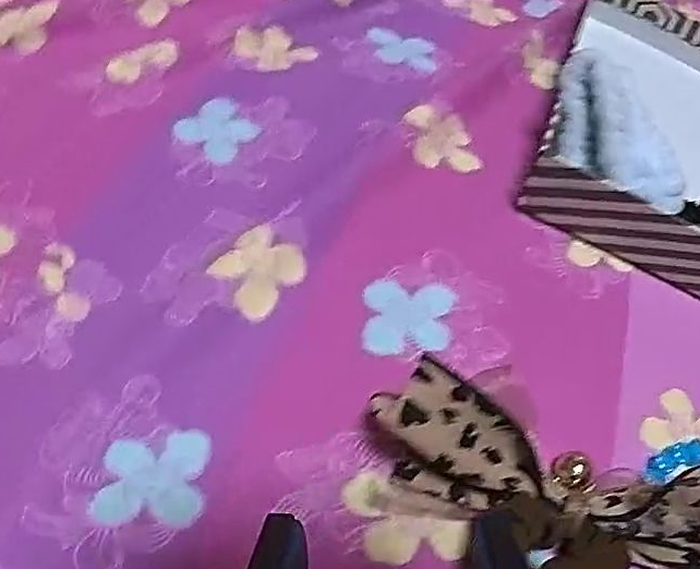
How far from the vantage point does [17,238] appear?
0.251 m

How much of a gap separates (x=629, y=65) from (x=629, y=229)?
0.597 ft

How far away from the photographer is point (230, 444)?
0.215m

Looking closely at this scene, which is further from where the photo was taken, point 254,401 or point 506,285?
point 506,285

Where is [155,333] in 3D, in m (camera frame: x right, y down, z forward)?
(-0.070, 0.016, 0.235)

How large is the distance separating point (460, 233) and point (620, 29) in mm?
254

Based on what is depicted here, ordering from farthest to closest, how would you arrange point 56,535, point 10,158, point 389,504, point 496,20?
point 496,20 > point 10,158 > point 389,504 > point 56,535

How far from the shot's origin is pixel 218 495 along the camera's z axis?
8.05 inches

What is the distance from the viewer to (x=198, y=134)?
297 millimetres

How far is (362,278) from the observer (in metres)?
0.263

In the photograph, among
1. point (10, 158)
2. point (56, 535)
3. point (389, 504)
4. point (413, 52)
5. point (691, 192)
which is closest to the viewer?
point (56, 535)

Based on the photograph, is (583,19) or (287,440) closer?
(287,440)

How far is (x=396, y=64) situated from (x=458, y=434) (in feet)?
0.760

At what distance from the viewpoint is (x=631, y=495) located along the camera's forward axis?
0.649 feet

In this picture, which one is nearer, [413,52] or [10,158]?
[10,158]

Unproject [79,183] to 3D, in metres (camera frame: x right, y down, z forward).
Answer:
(-0.116, -0.045, 0.271)

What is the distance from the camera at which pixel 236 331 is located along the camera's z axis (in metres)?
0.240

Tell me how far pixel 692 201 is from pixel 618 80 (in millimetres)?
77

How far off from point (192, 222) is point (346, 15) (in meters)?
0.179

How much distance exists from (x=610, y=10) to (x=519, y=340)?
291mm

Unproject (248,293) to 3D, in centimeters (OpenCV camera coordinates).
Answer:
(-3.8, 0.3, 24.7)

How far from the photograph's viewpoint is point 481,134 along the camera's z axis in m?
0.329

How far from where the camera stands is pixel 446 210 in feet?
0.959
